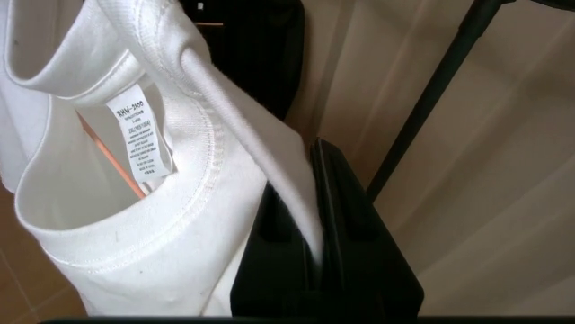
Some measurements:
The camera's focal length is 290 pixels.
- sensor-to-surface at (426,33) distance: 51 cm.
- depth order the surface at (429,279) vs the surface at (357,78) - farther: The surface at (429,279).
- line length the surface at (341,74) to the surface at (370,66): 7 cm.
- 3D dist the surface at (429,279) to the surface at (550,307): 25 cm.
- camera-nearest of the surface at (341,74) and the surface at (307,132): The surface at (341,74).
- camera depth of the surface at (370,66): 61 cm.
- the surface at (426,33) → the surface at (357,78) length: 17 cm.
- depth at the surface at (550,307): 62 cm.
